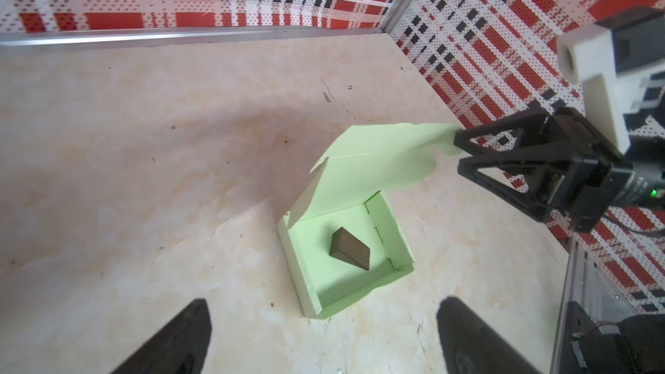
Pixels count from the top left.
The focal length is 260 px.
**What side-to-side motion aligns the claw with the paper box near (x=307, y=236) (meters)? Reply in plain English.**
Maybe 0.020 m left.

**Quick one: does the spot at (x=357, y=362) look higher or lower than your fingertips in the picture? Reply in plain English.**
In the picture, the spot at (x=357, y=362) appears lower than the fingertips.

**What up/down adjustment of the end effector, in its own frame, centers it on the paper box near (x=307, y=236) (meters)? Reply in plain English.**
Move 0.139 m down.

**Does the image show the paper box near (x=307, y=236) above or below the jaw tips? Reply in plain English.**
In the image, the paper box near (x=307, y=236) is above the jaw tips.

